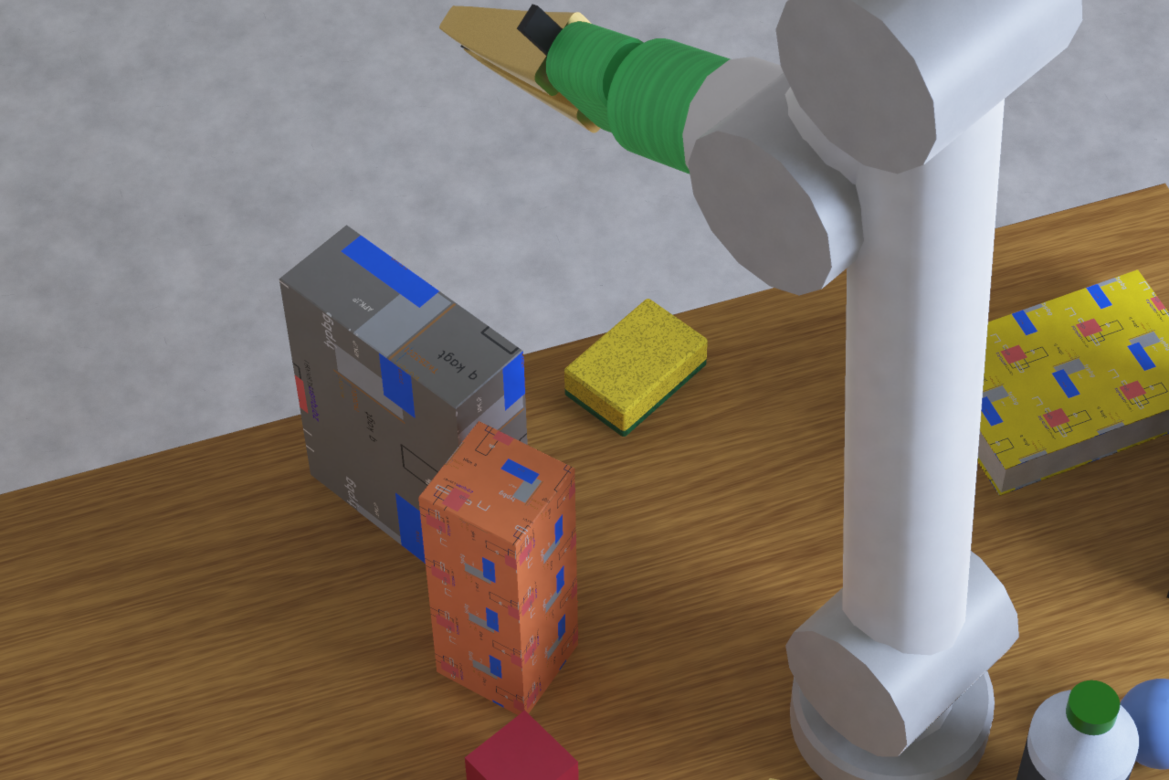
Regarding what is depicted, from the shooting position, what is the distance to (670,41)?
4.578 feet

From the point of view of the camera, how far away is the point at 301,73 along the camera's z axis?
310.6 cm

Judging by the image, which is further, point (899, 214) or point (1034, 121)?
point (1034, 121)

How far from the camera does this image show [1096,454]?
70.00 inches

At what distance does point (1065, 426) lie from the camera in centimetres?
175.9

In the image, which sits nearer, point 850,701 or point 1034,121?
point 850,701

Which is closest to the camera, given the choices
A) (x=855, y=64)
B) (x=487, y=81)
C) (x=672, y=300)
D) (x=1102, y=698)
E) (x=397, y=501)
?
(x=855, y=64)

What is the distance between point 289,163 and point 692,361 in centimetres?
130.1

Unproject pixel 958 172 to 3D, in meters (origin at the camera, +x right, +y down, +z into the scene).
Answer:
(0.178, -0.104, 1.226)

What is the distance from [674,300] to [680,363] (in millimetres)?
1092

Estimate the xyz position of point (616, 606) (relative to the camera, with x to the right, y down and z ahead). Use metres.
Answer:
(0.021, 0.144, 1.712)

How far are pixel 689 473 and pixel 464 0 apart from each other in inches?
59.75

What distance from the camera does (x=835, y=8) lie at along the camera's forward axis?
1157mm

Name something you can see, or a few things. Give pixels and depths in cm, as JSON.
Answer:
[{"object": "box", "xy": [501, 567], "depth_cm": 152.9}]

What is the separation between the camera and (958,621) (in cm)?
153.0

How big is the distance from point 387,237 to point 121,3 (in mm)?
516

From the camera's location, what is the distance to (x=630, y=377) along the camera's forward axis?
1.791 meters

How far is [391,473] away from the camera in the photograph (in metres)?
1.678
